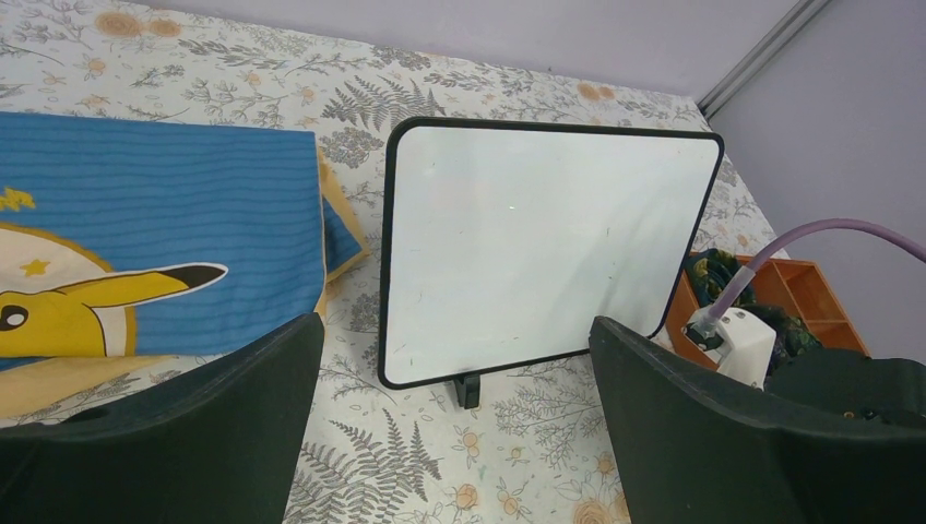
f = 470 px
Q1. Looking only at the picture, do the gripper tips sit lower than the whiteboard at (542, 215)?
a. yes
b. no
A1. a

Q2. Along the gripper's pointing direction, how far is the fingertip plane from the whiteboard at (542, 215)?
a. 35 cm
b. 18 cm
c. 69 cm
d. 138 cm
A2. b

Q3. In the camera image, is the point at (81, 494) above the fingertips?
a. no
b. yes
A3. a

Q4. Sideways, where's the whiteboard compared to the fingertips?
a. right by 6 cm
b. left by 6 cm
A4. a

